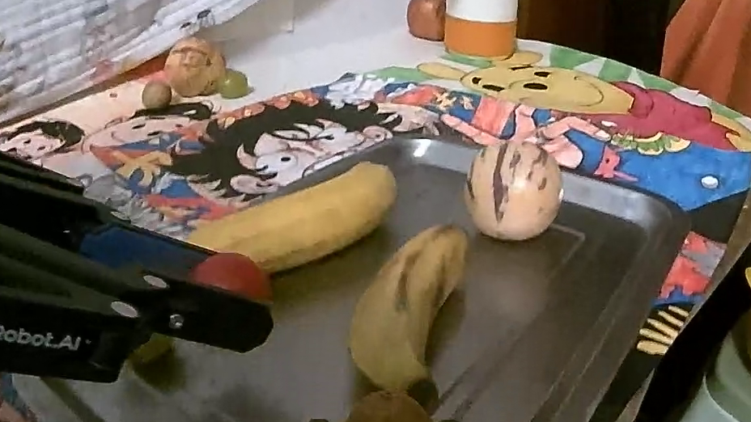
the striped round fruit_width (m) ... 0.048
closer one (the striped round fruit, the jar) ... striped round fruit
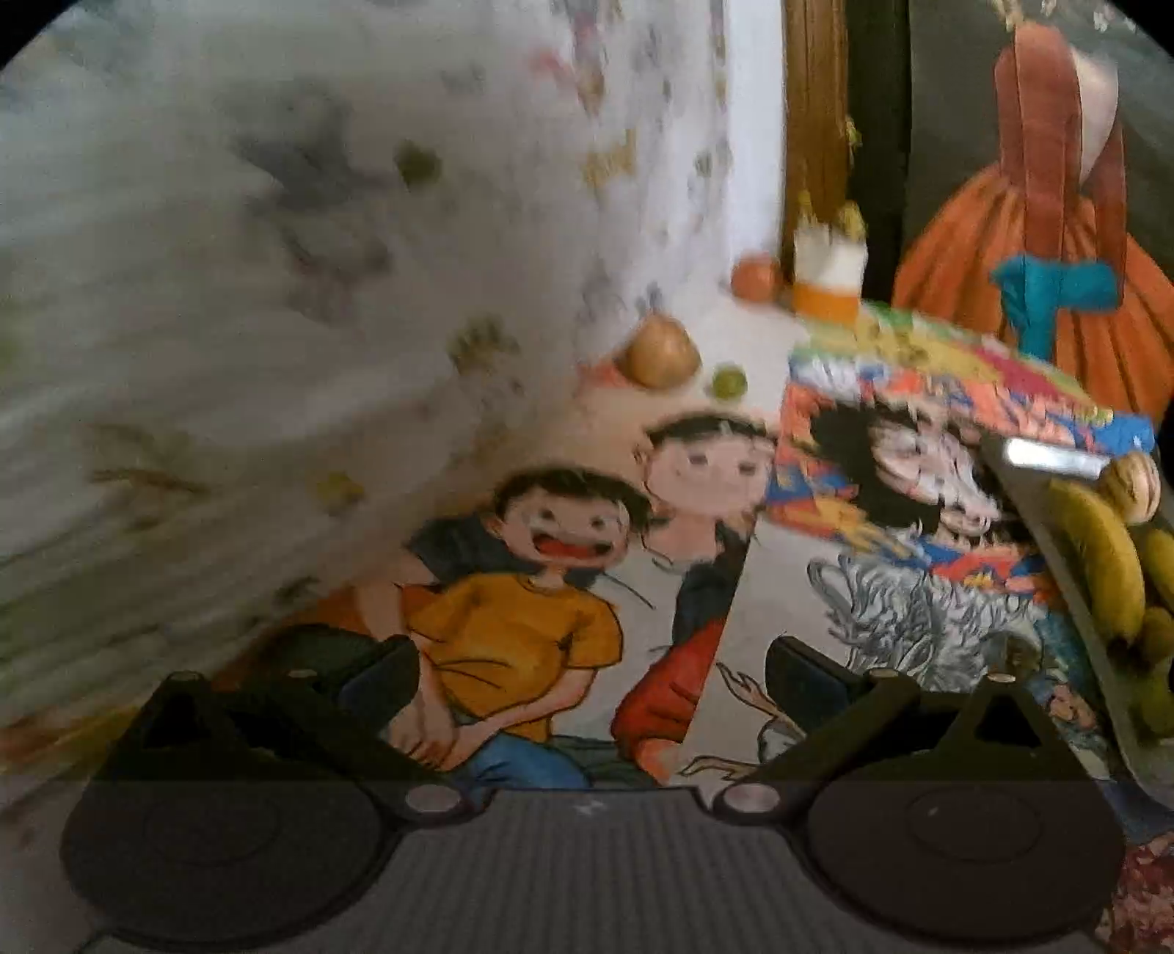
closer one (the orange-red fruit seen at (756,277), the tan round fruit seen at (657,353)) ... tan round fruit
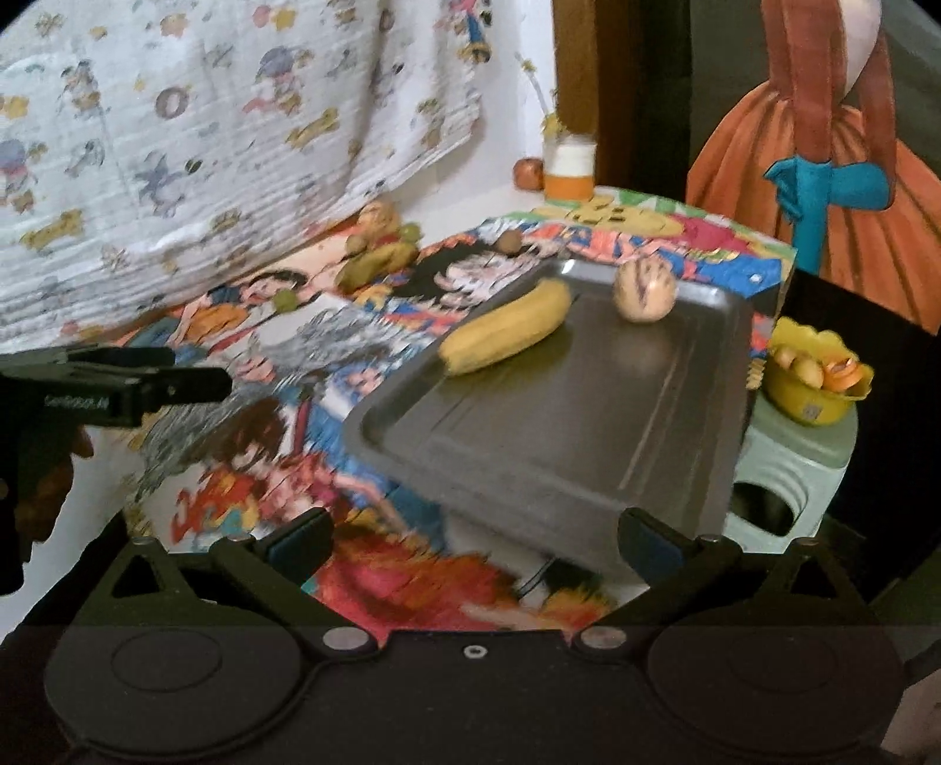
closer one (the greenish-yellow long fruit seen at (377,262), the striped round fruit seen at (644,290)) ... striped round fruit
